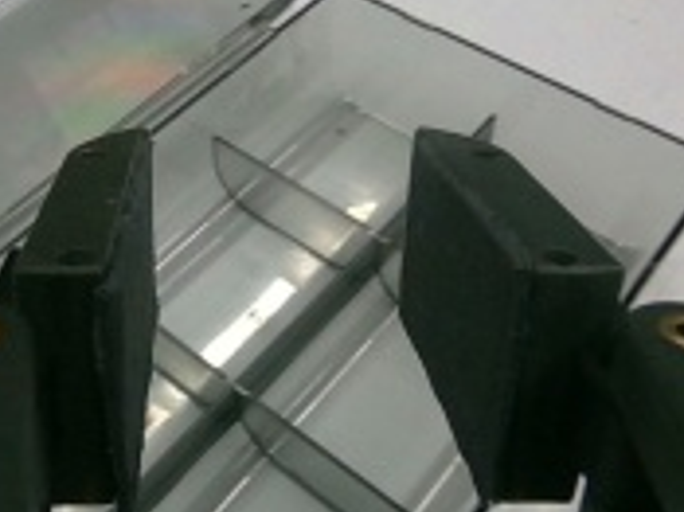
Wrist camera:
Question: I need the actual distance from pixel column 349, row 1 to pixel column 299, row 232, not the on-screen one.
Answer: 3.0 inches

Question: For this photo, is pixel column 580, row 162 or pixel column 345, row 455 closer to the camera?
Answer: Pixel column 345, row 455

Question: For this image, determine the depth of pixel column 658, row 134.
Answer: 9.1 inches

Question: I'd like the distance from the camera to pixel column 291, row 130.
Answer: 11.2 inches

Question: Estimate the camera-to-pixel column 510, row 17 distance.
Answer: 13.2 inches

